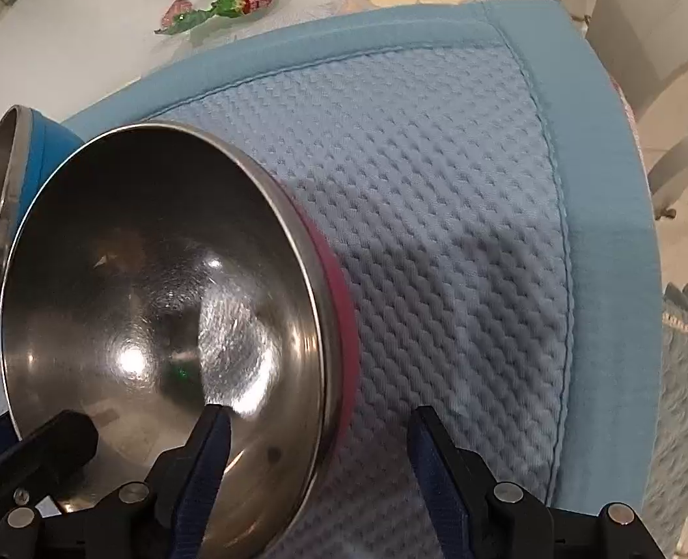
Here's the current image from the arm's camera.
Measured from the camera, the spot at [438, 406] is 10.2 cm away.
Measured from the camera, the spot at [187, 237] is 11.3 cm away.
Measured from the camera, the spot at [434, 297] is 10.6 cm away.
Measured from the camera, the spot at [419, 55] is 11.6 cm away.
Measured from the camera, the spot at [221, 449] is 9.2 cm away.
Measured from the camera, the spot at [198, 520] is 7.1 cm away.
